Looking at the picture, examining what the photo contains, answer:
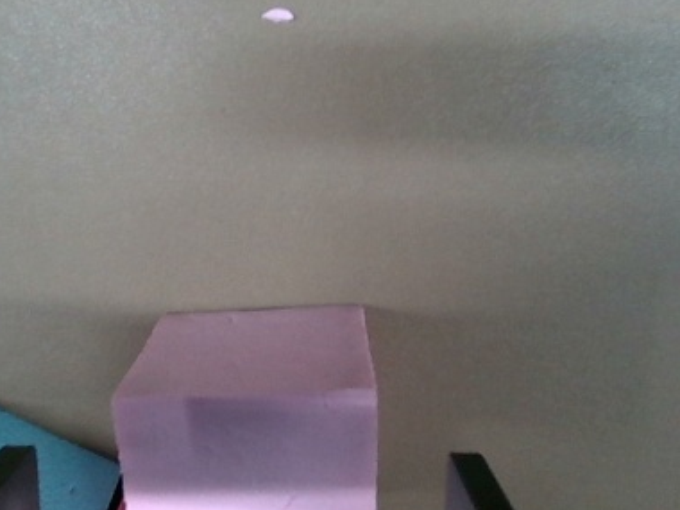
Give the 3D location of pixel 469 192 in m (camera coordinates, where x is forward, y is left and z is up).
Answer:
(0.214, -0.039, 0.019)

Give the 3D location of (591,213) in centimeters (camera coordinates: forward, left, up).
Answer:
(21.9, -7.7, 1.3)

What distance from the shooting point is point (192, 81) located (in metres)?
0.200

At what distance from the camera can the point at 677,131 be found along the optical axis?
0.213 meters

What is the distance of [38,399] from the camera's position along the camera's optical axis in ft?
0.736

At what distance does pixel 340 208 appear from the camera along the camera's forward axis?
0.700 ft

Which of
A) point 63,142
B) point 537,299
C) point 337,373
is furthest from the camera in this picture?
point 537,299

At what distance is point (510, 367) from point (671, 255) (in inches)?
2.39

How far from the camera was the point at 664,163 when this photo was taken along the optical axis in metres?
0.216

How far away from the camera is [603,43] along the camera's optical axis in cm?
20.5

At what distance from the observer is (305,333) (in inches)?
7.89

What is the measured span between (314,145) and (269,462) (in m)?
0.092

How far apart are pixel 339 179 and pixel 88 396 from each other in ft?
0.358

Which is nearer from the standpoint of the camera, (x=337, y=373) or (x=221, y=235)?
(x=337, y=373)

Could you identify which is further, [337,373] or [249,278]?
[249,278]

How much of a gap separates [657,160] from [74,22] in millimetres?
179

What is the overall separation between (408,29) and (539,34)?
0.038 m

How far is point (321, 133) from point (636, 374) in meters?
0.129

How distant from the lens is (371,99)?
205 millimetres

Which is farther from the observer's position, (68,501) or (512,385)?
(512,385)

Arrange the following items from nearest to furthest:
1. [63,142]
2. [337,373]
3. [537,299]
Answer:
[337,373], [63,142], [537,299]

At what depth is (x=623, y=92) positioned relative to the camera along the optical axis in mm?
209

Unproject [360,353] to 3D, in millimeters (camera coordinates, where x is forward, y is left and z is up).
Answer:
(185, -5, -26)
